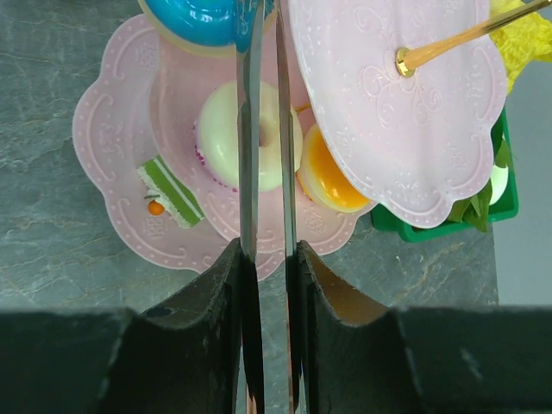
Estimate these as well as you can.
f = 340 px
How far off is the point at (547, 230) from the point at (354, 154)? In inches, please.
22 inches.
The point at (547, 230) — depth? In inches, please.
21 inches.
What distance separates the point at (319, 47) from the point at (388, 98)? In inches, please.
2 inches.
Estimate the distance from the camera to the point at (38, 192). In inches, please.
10 inches.
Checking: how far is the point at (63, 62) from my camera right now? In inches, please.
11 inches.
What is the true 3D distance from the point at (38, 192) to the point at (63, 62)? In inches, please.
4 inches.
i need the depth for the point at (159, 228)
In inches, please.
11 inches.
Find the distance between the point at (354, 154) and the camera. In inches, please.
5 inches.
